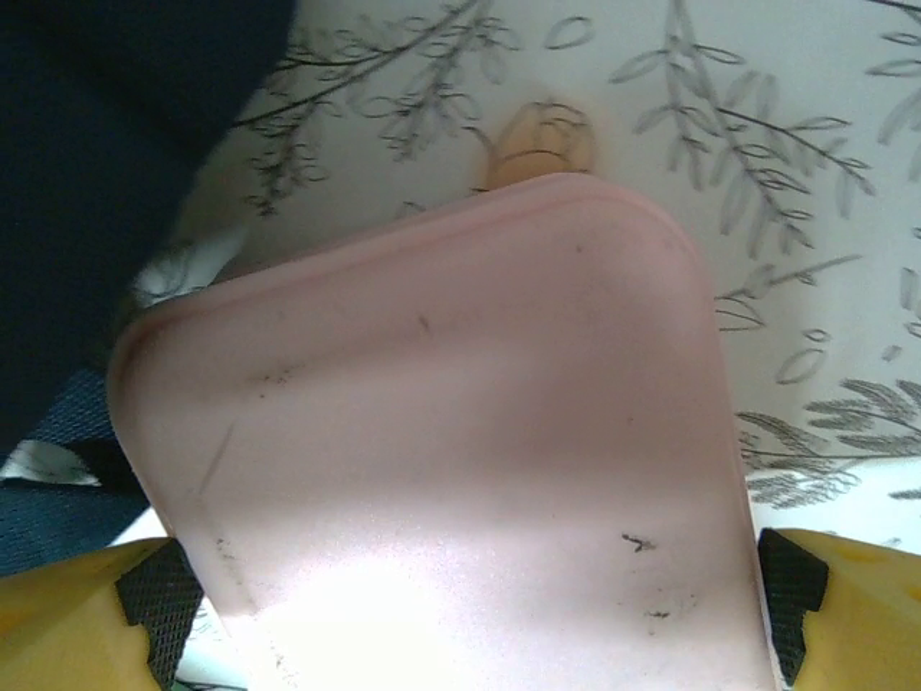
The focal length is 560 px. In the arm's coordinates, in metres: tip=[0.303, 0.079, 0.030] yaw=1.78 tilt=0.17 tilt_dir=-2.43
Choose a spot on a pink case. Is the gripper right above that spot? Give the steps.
Pink case: at (433, 432)
Spot straight below the gripper: (471, 559)
Error right in the picture ≈ -0.004 m
Error up in the picture ≈ 0.026 m
Picture right, in the arm's axes = (cos(yaw), sin(yaw)) = (cos(1.78), sin(1.78)) = (-0.208, 0.978)
Picture up, in the arm's axes = (-sin(yaw), cos(yaw)) = (-0.978, -0.208)
Move = error right · picture right + error up · picture up = -0.004 · (-0.208, 0.978) + 0.026 · (-0.978, -0.208) = (-0.025, -0.009) m
Goal = tip + move = (0.303, 0.079) + (-0.025, -0.009) = (0.278, 0.070) m
Length of the move = √((-0.025)² + (-0.009)²) = 0.027 m
Lined up (within 0.02 m)? 0.027 ≥ 0.02, so no
